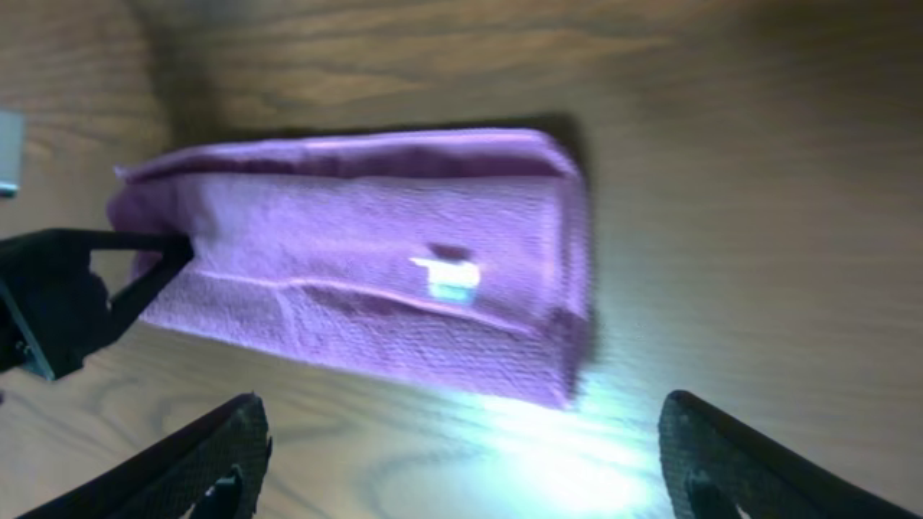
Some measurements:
(1) Based on the image, should the gripper go right or left to steer clear of the cloth located at 390,265?
Options: left | right
Solution: right
(2) Relative to the cloth located at 390,265, how far left/right, up/down and forward/back is the small white tag located at 453,276, using the camera's directions?
Options: 1.2 in left, 0.2 in down and 0.6 in back | 1.2 in right, 0.2 in down and 0.6 in back
Solution: 1.2 in right, 0.2 in down and 0.6 in back
